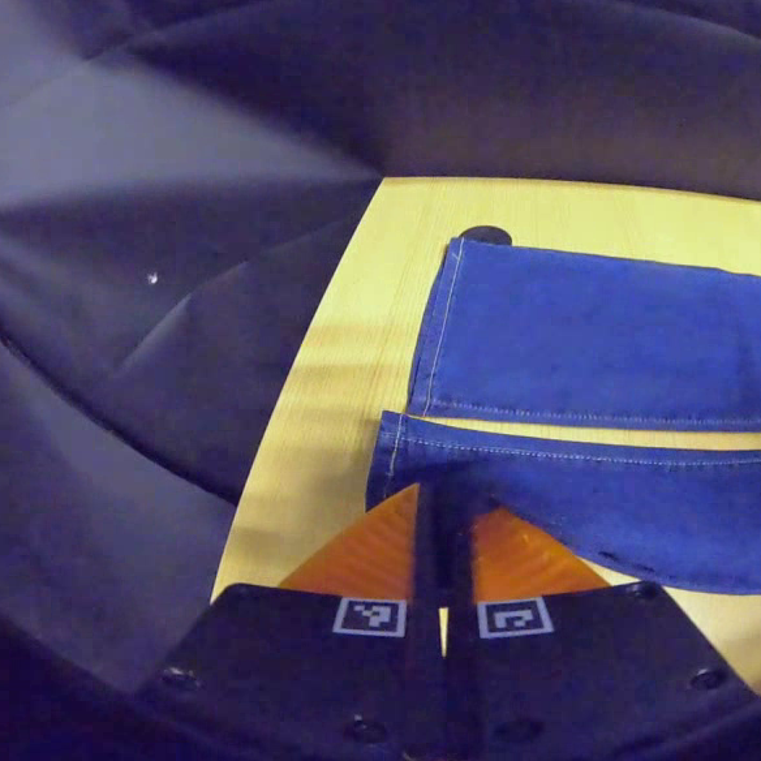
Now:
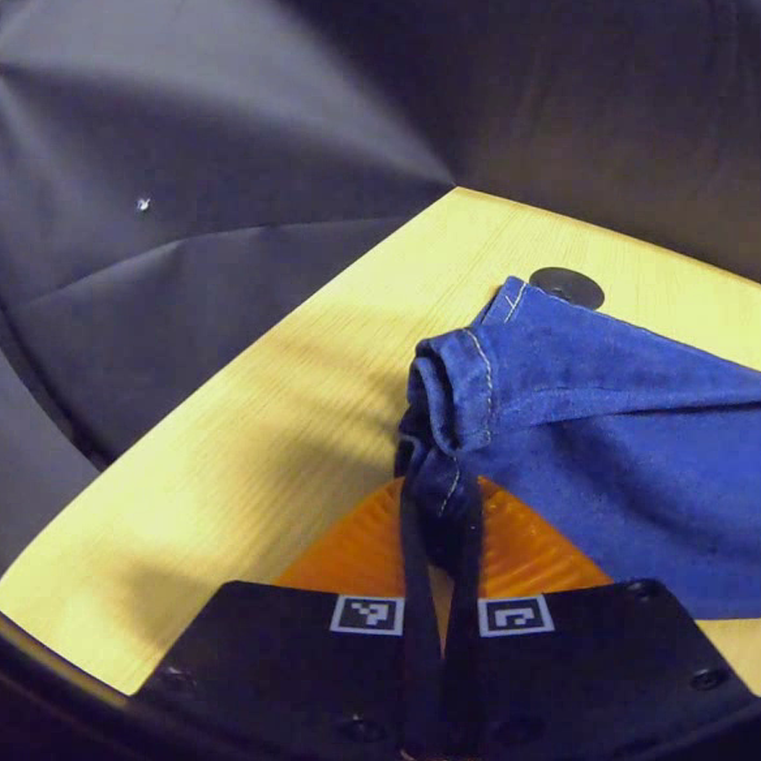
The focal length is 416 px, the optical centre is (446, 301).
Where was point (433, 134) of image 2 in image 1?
[349, 145]
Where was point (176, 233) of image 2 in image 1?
[184, 290]
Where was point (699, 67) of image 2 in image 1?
[529, 55]
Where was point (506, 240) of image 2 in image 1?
[434, 213]
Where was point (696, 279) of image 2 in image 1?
[586, 197]
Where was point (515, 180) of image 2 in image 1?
[424, 164]
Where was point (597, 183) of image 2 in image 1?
[484, 151]
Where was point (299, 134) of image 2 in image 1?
[249, 182]
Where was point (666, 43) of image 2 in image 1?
[499, 46]
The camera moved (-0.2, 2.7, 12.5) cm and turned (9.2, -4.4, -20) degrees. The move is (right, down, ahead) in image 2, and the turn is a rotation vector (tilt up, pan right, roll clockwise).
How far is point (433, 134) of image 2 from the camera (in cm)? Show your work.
Match in image 1: (349, 145)
Lens distortion: too large to triangulate
Depth ≈ 34.6 cm
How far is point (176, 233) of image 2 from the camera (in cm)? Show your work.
Match in image 1: (184, 290)
Lens distortion: too large to triangulate
Depth ≈ 38.0 cm
